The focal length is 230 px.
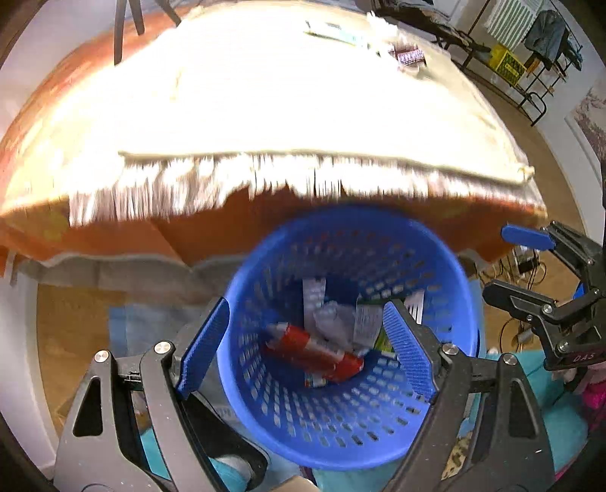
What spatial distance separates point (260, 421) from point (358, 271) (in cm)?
25.5

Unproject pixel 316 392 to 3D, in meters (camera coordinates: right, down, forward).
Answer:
(0.022, 0.250, 0.323)

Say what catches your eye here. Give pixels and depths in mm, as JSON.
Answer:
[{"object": "glossy red wrapper", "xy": [321, 351], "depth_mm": 324}, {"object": "blue basket", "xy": [341, 427], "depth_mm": 197}]

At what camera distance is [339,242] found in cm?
26.5

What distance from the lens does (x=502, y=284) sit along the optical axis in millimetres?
104

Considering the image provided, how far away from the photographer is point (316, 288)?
0.40m

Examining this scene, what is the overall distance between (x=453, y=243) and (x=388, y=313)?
291mm

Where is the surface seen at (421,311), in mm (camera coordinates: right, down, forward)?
(146, 89, 255)

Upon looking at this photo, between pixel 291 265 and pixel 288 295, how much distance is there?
0.12 meters

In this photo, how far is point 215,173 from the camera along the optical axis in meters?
0.14

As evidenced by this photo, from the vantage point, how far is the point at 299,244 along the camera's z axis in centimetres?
22.6

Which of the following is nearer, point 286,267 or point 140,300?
point 286,267

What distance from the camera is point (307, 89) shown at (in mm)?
179

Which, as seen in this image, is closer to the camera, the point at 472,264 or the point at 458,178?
the point at 458,178

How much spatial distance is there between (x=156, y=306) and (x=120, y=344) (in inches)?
4.96

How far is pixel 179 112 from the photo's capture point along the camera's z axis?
0.15 m

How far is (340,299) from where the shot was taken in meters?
0.40

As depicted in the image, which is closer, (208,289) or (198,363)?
(198,363)
